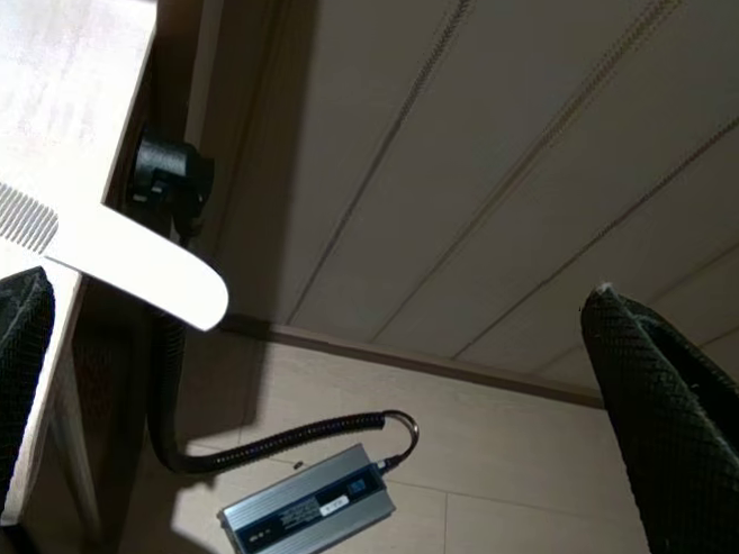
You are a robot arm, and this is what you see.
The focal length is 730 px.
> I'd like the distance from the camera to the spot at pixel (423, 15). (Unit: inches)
Roughly 21.7 in from the viewpoint.
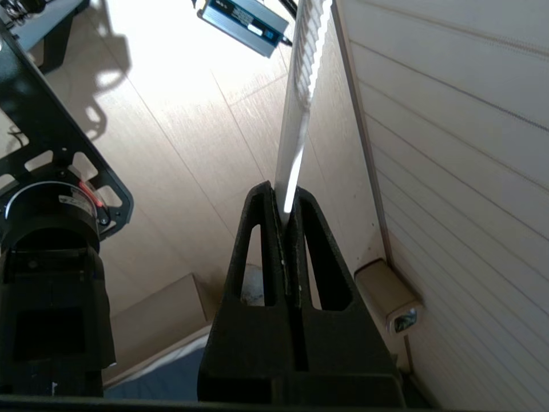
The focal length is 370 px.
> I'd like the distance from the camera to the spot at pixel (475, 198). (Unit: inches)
Roughly 34.9 in from the viewpoint.
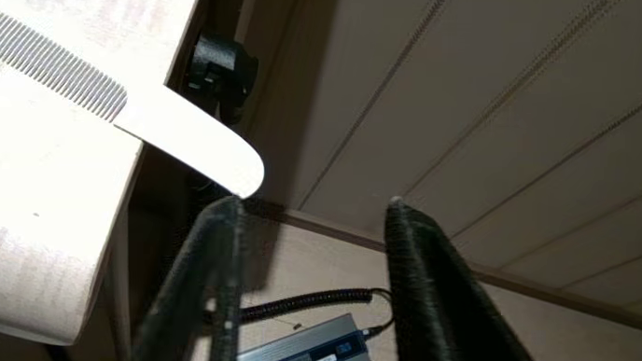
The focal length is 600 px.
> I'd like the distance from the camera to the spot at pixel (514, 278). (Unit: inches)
Roughly 43.2 in from the viewpoint.
